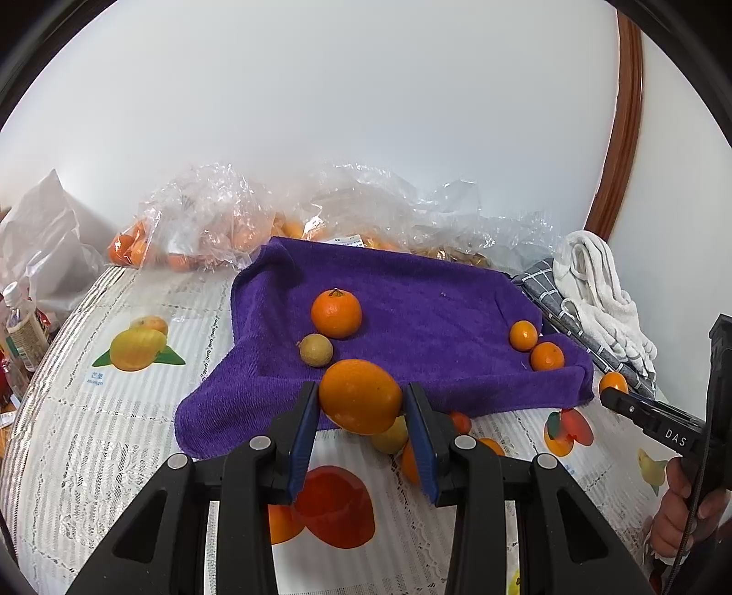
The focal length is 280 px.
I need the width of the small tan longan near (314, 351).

approx. 0.024 m

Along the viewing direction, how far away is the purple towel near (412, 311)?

approx. 0.301 m

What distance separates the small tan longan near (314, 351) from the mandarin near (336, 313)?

approx. 0.039 m

